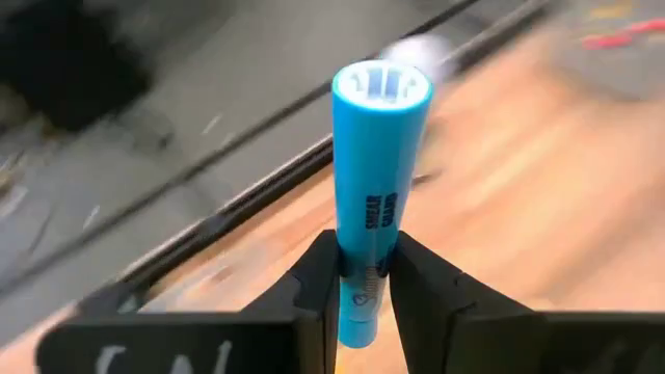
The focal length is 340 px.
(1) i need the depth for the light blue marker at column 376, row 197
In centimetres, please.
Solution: Around 7 centimetres
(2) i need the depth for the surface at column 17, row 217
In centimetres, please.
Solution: Around 174 centimetres
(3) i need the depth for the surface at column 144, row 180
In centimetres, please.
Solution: Around 174 centimetres
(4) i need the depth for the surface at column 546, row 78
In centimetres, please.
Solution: Around 44 centimetres
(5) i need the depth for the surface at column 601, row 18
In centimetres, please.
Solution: Around 48 centimetres
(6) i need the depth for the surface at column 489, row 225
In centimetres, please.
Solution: Around 35 centimetres
